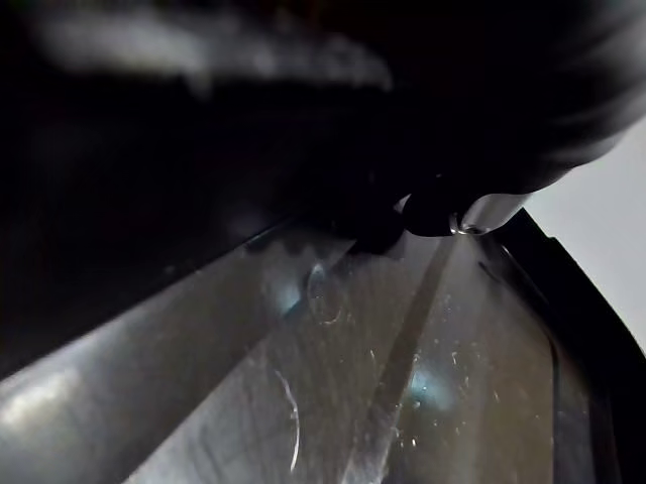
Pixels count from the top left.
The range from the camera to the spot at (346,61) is 3.2 inches.
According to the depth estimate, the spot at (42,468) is 2.8 inches from the camera.
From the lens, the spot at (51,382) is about 4.1 inches away.
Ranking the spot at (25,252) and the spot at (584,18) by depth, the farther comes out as the spot at (25,252).
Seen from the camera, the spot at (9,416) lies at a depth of 3.4 inches.
